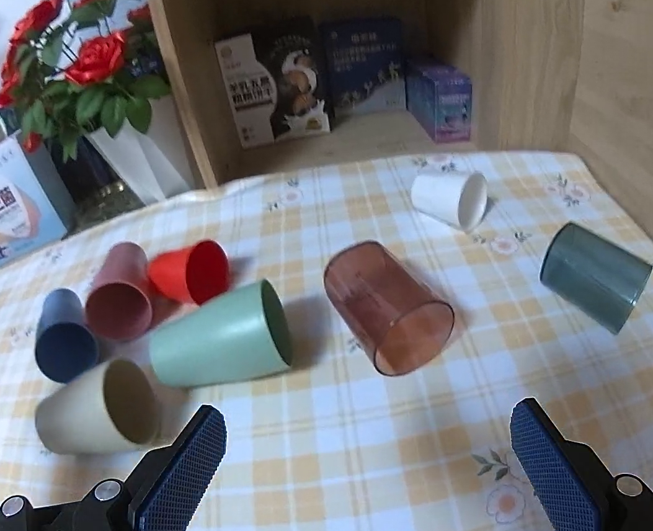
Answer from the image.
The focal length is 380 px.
- What distance separates the spot at pixel 402,199 from the camera?
- 46 centimetres
- Please verify whether the lens is less than 15 centimetres from the spot at pixel 637,71. Return a boolean.
- false
- How far does the spot at pixel 447,314 lie from the point of view of this shot?
- 27 centimetres
- Checking: how far is the spot at pixel 492,129 from my camera right now?
- 52 centimetres
- Less than 30 centimetres between the lens and the spot at pixel 332,96? Return a boolean.
- false
- Measure how far the spot at pixel 402,199 and the spot at pixel 332,96 are from each other.
- 38 centimetres
- depth of the spot at pixel 539,156
- 49 centimetres
- Looking at this photo, what's the depth of the spot at pixel 478,112?
- 55 centimetres
